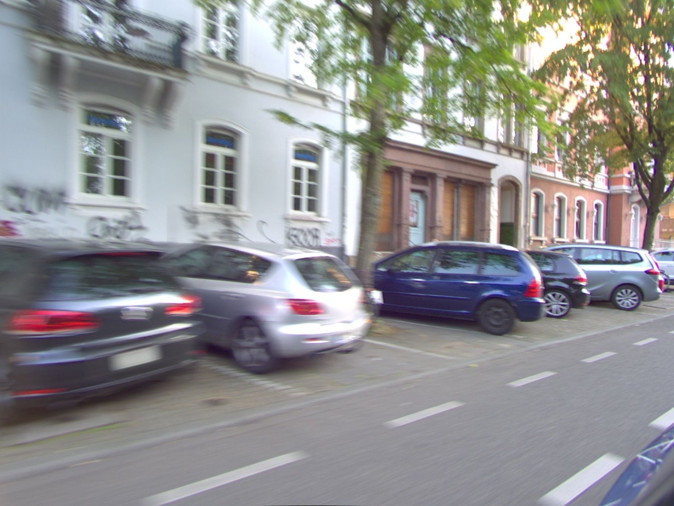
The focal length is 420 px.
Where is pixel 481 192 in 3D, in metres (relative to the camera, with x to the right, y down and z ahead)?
(6.00, -2.42, 17.70)

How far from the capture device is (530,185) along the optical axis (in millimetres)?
19618

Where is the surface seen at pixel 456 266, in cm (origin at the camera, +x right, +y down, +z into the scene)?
(221, 25, 793)

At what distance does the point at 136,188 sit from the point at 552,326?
917 cm

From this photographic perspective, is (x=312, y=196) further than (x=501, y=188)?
No

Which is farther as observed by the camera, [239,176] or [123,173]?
[239,176]

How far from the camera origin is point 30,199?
7978mm

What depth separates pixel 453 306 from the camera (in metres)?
7.80

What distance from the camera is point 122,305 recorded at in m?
3.45

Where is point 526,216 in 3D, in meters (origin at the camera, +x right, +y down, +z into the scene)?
(8.70, -1.63, 19.69)

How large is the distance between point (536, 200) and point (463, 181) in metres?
5.95

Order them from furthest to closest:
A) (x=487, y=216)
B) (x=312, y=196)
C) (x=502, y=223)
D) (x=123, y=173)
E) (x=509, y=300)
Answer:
1. (x=502, y=223)
2. (x=487, y=216)
3. (x=312, y=196)
4. (x=123, y=173)
5. (x=509, y=300)

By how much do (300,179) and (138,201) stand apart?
466cm

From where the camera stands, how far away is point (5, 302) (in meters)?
3.27

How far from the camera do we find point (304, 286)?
4681mm

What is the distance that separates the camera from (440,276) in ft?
25.9

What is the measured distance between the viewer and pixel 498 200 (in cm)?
1814

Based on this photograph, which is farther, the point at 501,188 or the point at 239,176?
the point at 501,188

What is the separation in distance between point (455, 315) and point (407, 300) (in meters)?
0.91

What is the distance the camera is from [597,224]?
2424 cm

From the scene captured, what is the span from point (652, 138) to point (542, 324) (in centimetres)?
1028

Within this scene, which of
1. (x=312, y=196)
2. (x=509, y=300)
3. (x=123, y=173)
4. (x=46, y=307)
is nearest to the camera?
(x=46, y=307)

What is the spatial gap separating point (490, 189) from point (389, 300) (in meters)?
11.2
